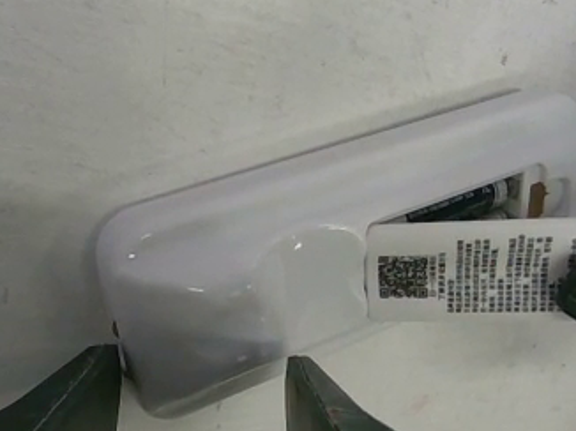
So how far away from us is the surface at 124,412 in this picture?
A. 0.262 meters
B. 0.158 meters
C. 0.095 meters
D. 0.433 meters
B. 0.158 meters

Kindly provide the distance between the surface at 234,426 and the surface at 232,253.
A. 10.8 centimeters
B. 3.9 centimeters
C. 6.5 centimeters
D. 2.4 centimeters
C. 6.5 centimeters

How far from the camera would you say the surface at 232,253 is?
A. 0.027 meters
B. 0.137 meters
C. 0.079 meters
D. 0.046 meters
B. 0.137 meters

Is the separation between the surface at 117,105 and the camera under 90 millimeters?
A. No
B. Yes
A. No

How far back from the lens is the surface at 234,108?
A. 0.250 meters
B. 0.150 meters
B. 0.150 meters

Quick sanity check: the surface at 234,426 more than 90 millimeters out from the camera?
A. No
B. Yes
B. Yes

